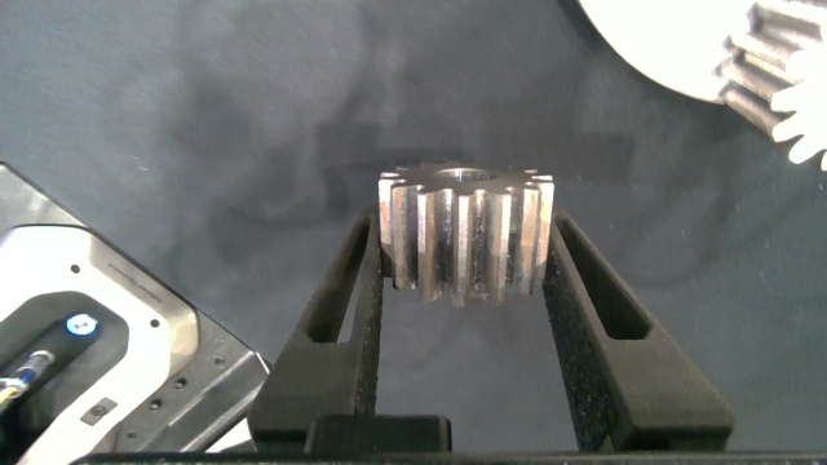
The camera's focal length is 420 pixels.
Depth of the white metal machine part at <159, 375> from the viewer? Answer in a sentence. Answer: The distance between the lens and the white metal machine part at <159, 375> is 30.8 cm.
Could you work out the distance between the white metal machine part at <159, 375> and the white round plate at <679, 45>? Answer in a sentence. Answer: distance from the white metal machine part at <159, 375> to the white round plate at <679, 45> is roughly 36.3 cm
